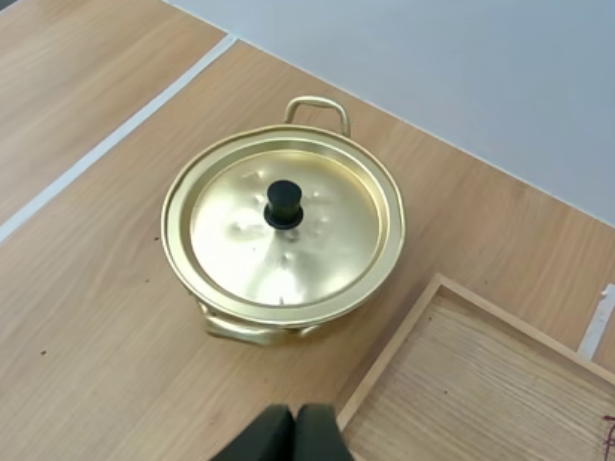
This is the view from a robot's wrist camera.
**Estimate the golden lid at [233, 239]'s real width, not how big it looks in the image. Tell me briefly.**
Something like 0.166 m.

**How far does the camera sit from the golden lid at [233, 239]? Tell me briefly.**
Estimated at 0.392 m.

